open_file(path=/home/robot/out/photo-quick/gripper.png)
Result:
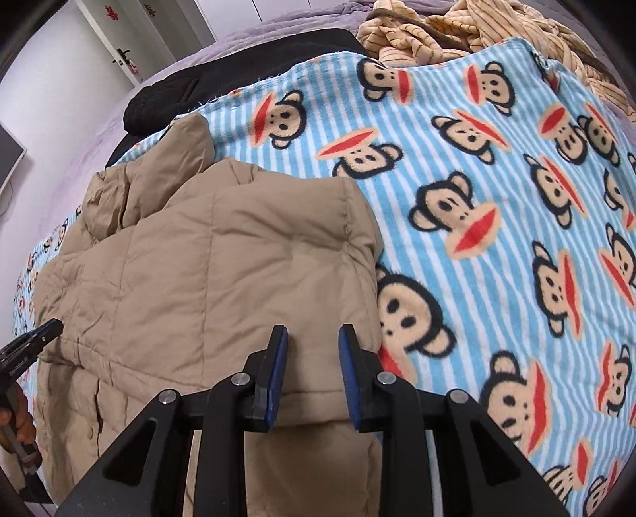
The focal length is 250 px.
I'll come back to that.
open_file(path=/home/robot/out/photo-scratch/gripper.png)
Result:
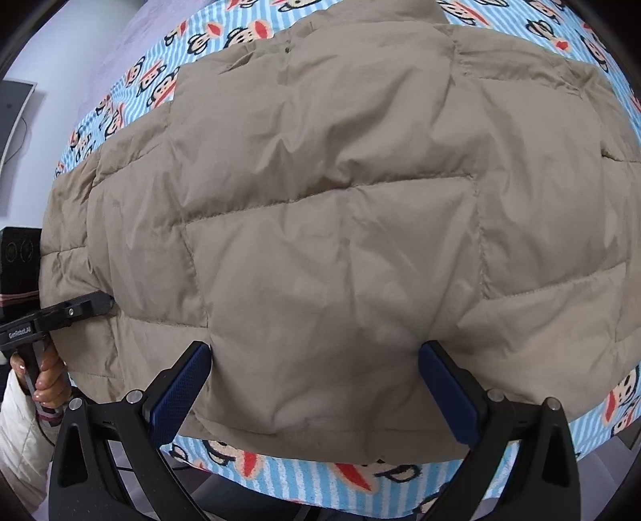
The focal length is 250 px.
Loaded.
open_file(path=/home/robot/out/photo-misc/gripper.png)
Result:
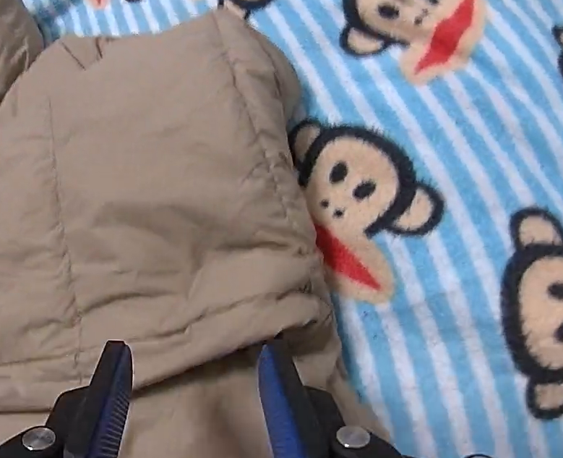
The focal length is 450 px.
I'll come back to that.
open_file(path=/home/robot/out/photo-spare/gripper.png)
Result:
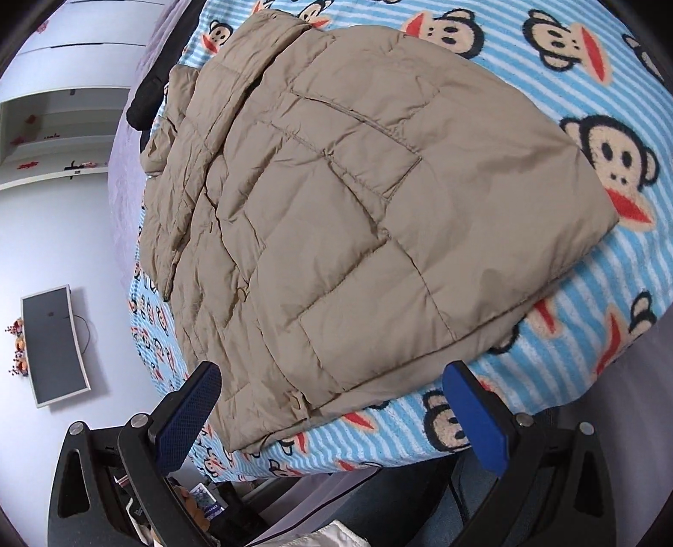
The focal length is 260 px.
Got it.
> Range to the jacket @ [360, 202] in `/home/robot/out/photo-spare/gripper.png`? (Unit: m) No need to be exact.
0.16 m
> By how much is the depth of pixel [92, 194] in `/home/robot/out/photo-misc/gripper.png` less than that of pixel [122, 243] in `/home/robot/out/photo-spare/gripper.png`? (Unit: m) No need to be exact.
0.56 m
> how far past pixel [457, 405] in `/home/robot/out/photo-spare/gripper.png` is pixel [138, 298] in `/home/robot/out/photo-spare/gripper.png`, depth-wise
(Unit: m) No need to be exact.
0.58 m
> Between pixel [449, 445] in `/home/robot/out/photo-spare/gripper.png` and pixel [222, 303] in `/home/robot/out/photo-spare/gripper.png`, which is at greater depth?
pixel [222, 303] in `/home/robot/out/photo-spare/gripper.png`
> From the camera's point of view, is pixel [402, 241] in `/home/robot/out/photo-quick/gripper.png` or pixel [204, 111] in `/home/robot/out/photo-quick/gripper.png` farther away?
pixel [204, 111] in `/home/robot/out/photo-quick/gripper.png`
